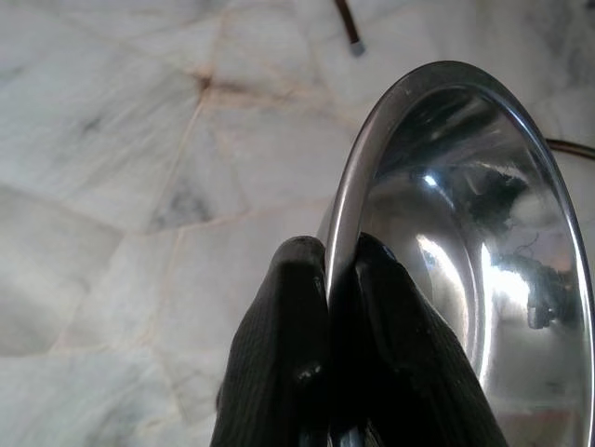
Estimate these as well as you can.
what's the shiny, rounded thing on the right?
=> a bowl
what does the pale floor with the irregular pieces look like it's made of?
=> marble or stone tiles
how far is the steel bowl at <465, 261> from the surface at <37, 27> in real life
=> 36.3 in
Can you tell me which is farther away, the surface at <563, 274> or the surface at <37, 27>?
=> the surface at <37, 27>
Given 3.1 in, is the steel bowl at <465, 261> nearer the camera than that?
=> no
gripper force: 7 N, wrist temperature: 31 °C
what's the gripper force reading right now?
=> the gripper force is 7 N.
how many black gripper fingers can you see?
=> two
